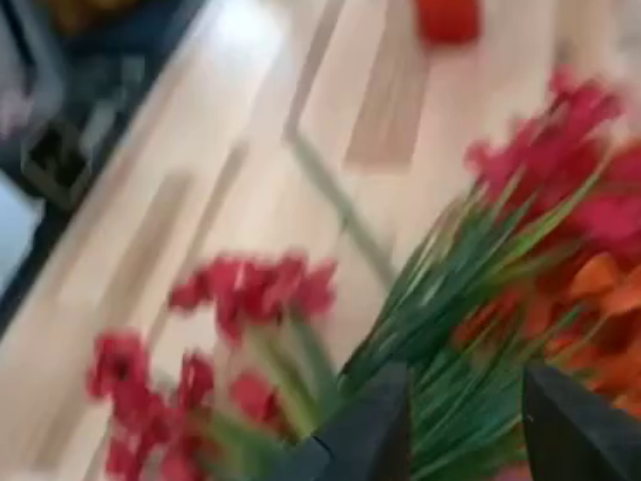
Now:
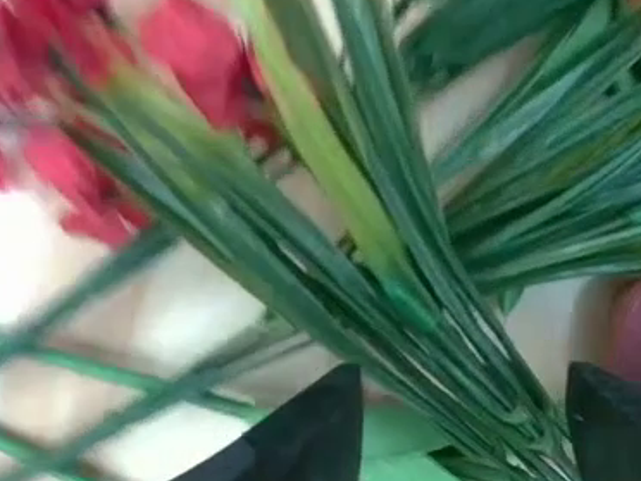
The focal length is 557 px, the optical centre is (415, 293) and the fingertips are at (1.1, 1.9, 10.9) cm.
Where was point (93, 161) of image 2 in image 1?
[194, 464]
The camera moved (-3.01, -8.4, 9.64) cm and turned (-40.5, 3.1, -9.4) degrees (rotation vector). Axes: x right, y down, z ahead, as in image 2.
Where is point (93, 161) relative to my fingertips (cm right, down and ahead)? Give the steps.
Same point in image 1: (194, 464)
Lens distortion: small
Without the rotation = (194, 464) rotated by (40.5, -3.1, 9.4) degrees = (149, 5)
Shift in y = 5 − 161 = -156 px
Pixels from centre = 5 − 293 = -288 px
Depth = (focal length × move down − pixels from centre × move ahead) ÷ shift = (557 × (-8.4) − (-288) × 9.64) ÷ (-156) = (-4678.8 − (-2776.32)) ÷ (-156) = -1902.48 ÷ (-156) = 12.2 cm
Right of the camera = (x − centre x) × depth ÷ focal length = (93 − 415) × 12.2 ÷ 557 = -7.1 cm
Down from the camera = (y − centre y) × depth ÷ focal length = (161 − 293) × 12.2 ÷ 557 = -2.9 cm
From the fingertips = (right, down, depth) − fingertips = (-7.1, -2.9, 12.2) − (1.1, 1.9, 10.9) = (-8.2, -4.8, 1.3) cm
If I closed now, would that point be between the fingertips? no
